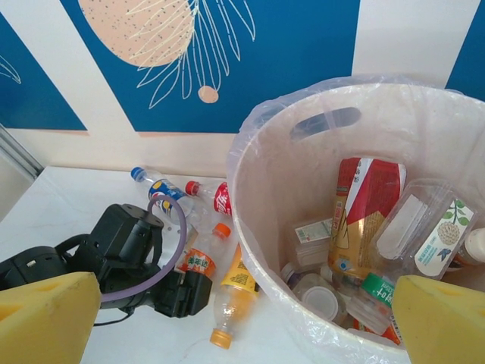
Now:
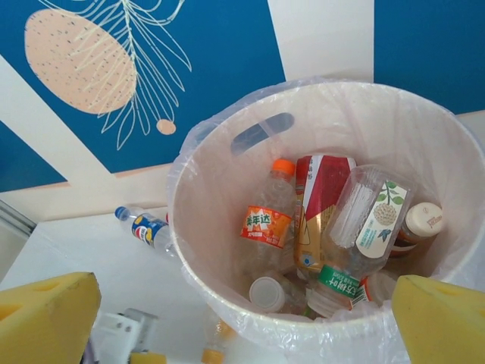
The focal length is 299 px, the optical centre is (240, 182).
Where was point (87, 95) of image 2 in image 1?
[132, 43]
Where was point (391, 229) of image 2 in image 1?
[451, 249]
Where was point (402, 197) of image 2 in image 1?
[468, 219]
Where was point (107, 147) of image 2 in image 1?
[139, 103]
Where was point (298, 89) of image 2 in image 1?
[378, 85]
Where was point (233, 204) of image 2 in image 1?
[278, 191]
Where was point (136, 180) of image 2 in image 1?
[160, 143]
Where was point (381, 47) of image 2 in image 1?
[464, 56]
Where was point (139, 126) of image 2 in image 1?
[180, 88]
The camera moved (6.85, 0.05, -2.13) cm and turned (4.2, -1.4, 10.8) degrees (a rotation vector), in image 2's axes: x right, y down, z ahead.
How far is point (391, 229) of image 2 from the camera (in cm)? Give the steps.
Match in image 1: (451, 249)
Lens distortion: small
Without the rotation = (451, 249) rotated by (-4.2, 1.4, -10.8) degrees = (477, 231)
Parallax in x = 477 - 391 = 86 px
Pixels from centre = 477 - 240 = 237 px
Depth = (focal length * move right - pixels from centre * move ahead) / parallax = (299 * 6.85 - 237 * (-2.13)) / 86 = (2048.15 - (-504.81)) / 86 = 2552.96 / 86 = 29.7 cm
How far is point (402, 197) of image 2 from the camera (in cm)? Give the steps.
Match in image 1: (468, 219)
Lens distortion: small
Without the rotation = (468, 219) rotated by (-4.2, 1.4, -10.8) degrees = (486, 197)
Parallax in x = 486 - 402 = 84 px
Pixels from centre = 486 - 240 = 246 px
Depth = (focal length * move right - pixels from centre * move ahead) / parallax = (299 * 6.85 - 246 * (-2.13)) / 84 = (2048.15 - (-523.98)) / 84 = 2572.13 / 84 = 30.6 cm
